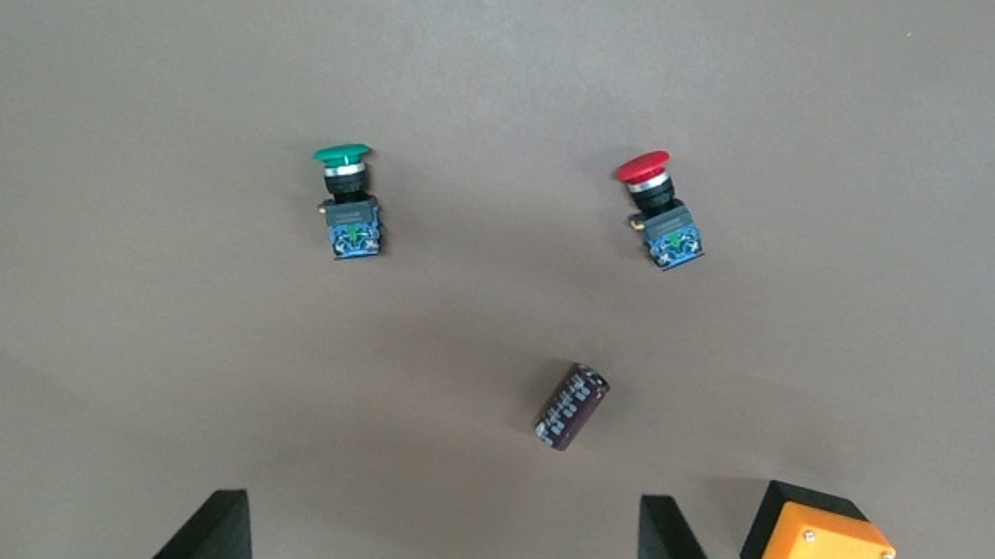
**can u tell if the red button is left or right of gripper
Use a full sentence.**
In this image, the red button sits on the gripper's right.

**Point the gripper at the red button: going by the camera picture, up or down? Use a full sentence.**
To be aimed dead at the red button, I should move in my camera view up.

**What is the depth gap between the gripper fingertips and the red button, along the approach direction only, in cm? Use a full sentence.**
The fingertips would come level with the red button after a forward move of 29.8 cm.

